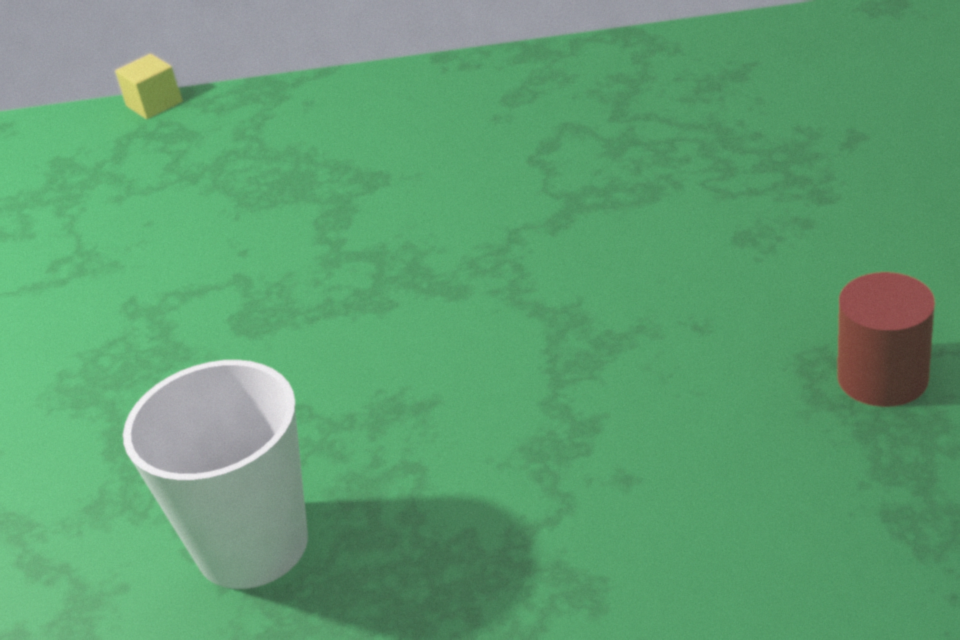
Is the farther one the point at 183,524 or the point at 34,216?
the point at 34,216

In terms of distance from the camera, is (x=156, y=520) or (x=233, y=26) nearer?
(x=156, y=520)

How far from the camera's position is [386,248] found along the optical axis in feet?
2.76

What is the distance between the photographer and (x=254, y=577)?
0.65 m

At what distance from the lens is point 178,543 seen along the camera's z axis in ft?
2.24

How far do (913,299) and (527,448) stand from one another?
190 millimetres

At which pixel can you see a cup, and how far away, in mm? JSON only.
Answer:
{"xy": [236, 502], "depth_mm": 614}

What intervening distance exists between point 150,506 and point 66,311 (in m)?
0.18

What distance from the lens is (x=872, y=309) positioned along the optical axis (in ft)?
2.21

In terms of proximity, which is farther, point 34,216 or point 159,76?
point 159,76

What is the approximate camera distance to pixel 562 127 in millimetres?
916

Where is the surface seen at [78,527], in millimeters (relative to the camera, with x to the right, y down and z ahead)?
(-189, 98, 701)

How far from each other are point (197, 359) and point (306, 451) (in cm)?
10.3

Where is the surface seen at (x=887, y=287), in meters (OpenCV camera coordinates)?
(0.188, -0.015, 0.685)

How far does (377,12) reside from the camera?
2896 mm

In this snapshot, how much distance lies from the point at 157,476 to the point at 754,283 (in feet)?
1.09

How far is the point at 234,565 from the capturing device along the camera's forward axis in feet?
2.11

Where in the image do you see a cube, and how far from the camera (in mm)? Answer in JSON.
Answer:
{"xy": [149, 86], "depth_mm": 983}

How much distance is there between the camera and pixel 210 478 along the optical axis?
0.60 m
